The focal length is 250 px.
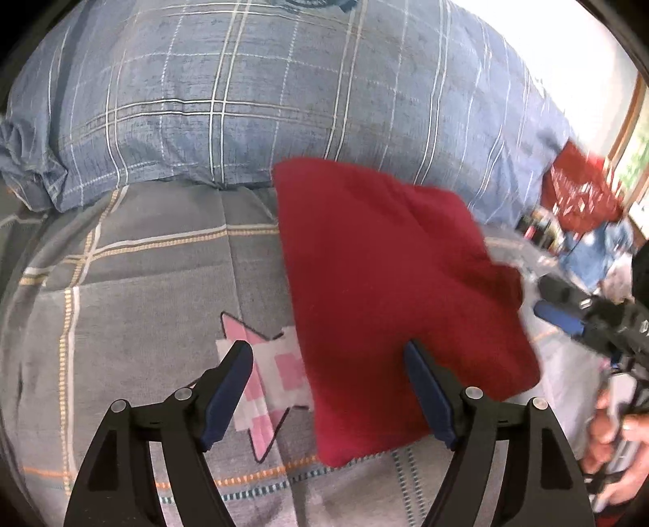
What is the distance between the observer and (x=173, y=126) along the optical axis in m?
0.232

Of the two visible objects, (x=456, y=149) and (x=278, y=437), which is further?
(x=456, y=149)

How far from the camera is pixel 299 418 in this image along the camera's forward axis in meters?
0.143

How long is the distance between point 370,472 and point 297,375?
87mm

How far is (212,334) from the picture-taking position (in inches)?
6.39

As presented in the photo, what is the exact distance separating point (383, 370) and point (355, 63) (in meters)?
0.362

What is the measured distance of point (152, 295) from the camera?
0.163 m

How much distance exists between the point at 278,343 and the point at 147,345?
9.7cm

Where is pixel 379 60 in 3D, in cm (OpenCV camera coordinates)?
(7.9, -30.0, 25.7)

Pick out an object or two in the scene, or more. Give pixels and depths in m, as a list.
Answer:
- bed (134, 292): 0.159 m
- blue checked pillow (260, 97): 0.251 m

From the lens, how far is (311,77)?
10.02 inches

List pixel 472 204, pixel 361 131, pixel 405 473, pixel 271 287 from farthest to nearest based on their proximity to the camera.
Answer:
pixel 472 204
pixel 361 131
pixel 271 287
pixel 405 473

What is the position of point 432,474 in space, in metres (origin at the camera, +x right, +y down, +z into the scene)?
(0.076, 0.144, 0.121)

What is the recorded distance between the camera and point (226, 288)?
190mm

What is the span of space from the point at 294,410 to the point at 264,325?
0.065 metres

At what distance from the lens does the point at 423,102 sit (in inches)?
11.79

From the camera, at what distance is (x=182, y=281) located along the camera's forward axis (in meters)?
0.181

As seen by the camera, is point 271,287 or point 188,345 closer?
point 188,345
